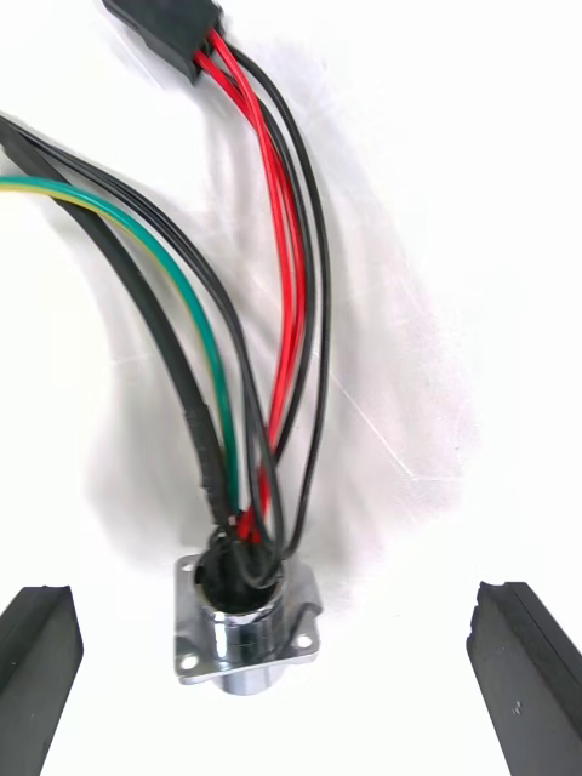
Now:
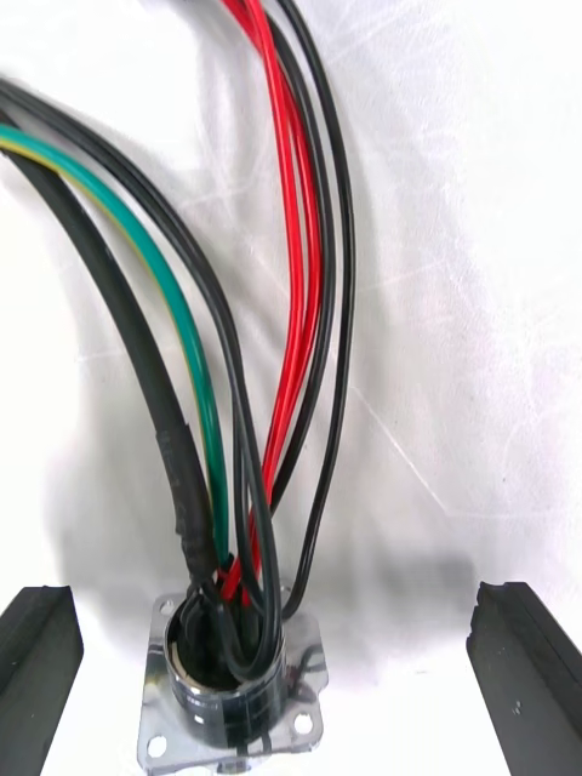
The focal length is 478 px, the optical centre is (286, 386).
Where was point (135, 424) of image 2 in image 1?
[159, 415]
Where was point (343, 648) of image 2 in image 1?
[334, 596]
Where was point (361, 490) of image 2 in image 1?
[343, 461]
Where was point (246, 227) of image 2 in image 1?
[245, 255]
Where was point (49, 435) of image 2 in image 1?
[88, 426]
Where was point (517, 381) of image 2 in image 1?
[461, 368]
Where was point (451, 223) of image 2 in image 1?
[403, 248]
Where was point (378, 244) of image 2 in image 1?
[348, 265]
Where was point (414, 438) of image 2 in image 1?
[383, 417]
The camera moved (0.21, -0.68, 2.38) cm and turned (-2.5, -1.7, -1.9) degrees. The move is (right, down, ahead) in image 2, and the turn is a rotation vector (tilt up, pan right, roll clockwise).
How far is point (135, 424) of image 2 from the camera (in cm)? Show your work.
Same point in image 1: (159, 415)
Lens distortion: small
With the camera's turn undone = (159, 415) rotated by (2.5, 1.7, 1.9) degrees = (174, 390)
Parallax in x = 174 - 135 = 39 px
Pixels from centre = 174 - 286 = -112 px
Depth = (focal length * move right - pixels from centre * move ahead) / parallax = (478 * 0.21 - (-112) * 2.38) / 39 = (100.38 - (-266.56)) / 39 = 366.94 / 39 = 9.4 cm
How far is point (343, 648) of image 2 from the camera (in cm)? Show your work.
Same point in image 1: (334, 596)
Lens distortion: small
With the camera's turn undone = (334, 596) rotated by (2.5, 1.7, 1.9) degrees = (341, 574)
Parallax in y = 574 - 648 = -74 px
Pixels from centre = 574 - 386 = 188 px
Depth = (focal length * move down - pixels from centre * move ahead) / parallax = (478 * (-0.68) - 188 * 2.38) / (-74) = (-325.04 - 447.44) / (-74) = -772.48 / (-74) = 10.4 cm
